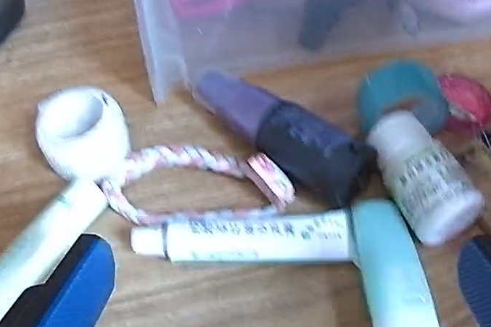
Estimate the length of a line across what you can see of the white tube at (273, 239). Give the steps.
Actual size ≈ 7.9 cm
Opposite edges: (132, 248), (351, 235)
Apparent size = √((351 - 132)² + (248 - 235)²) = 219 px
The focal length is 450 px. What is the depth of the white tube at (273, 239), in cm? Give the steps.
Depth = focal length × actual size / apparent size = 450 × 7.9 / 219 = 16.2 cm
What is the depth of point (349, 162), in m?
0.158
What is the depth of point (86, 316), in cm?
8.9
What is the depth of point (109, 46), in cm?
23.6
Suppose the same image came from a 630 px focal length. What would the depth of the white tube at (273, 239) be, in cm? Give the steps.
Depth = focal length × actual size / apparent size = 630 × 7.9 / 219 = 22.7 cm
